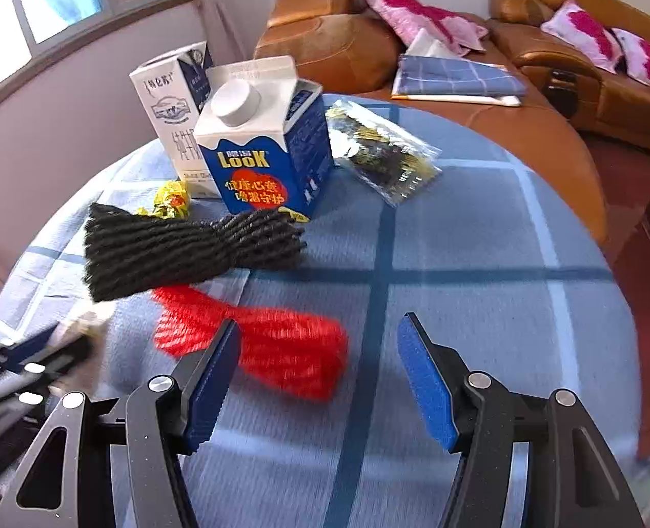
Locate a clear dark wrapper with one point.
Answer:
[380,150]

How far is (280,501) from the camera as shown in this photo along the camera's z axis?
11.5cm

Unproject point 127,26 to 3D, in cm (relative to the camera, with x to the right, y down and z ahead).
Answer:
(-109.9, -129.9, 112.5)

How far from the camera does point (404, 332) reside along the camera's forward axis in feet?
0.365

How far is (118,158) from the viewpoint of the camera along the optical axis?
1.369m

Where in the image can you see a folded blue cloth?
(459, 76)

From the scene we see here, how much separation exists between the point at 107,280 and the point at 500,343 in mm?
197

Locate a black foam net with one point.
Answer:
(185, 248)

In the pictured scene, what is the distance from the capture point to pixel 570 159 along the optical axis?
1.789 feet

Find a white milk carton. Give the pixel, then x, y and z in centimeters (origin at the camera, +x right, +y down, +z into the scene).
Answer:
[175,105], at (-10.8, -11.3, 19.0)

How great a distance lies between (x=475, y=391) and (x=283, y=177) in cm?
17.0

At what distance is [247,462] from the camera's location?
5.09 inches

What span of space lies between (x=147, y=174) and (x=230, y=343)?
0.299 m

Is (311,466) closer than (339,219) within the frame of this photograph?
Yes

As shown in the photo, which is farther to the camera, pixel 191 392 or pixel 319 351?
pixel 319 351

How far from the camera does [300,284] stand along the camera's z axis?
19.2 cm

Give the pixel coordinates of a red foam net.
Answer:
(263, 342)

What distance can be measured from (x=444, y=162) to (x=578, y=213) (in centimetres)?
52.1

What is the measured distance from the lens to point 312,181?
221 millimetres

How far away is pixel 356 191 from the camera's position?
0.234 m

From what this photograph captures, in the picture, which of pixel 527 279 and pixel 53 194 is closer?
pixel 527 279

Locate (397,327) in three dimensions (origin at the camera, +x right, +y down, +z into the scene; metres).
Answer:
(0.038, 0.033, 0.162)

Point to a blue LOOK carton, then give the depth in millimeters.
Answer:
(263,146), 183 millimeters
